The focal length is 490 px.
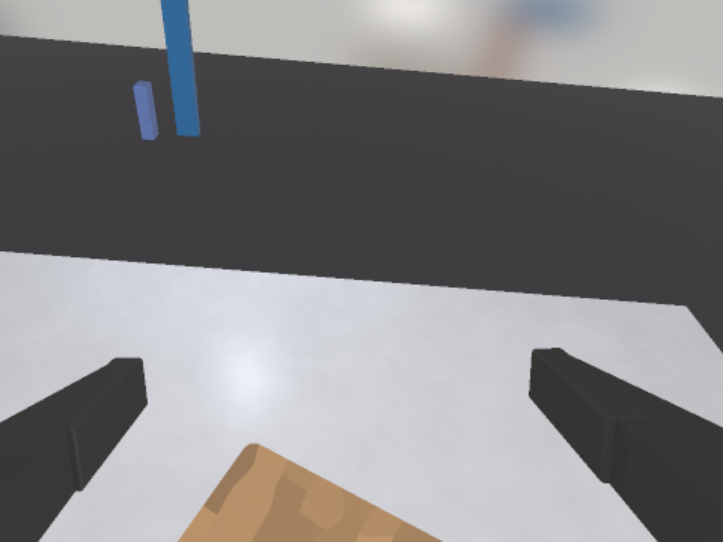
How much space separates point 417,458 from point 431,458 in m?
0.013

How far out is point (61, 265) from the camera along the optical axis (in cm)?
59.4

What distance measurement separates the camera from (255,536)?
385 mm

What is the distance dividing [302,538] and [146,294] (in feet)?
1.113

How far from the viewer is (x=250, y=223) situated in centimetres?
232.0

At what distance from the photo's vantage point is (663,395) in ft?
1.841

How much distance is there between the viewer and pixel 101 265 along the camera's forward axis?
0.603 m

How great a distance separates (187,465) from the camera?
0.421 metres

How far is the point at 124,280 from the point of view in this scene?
58.8cm

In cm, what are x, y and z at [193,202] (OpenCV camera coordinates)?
(-85.3, -34.7, 240.0)

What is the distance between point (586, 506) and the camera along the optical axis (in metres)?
0.448

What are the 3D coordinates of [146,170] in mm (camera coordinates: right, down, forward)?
(-1181, -550, 2582)

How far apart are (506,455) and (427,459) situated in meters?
0.078

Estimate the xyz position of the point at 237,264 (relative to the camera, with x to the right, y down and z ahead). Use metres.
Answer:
(-0.544, -0.030, 2.076)

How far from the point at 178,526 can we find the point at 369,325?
29.1cm

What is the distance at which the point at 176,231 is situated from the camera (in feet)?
7.229

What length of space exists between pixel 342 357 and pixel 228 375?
12.6cm
